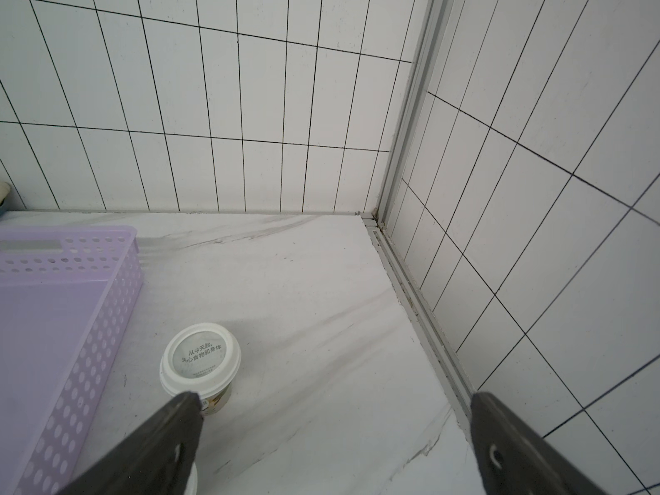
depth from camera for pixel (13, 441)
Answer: 265 mm
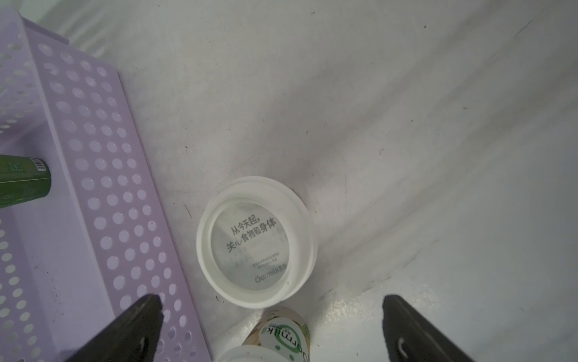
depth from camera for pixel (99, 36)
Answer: 228 mm
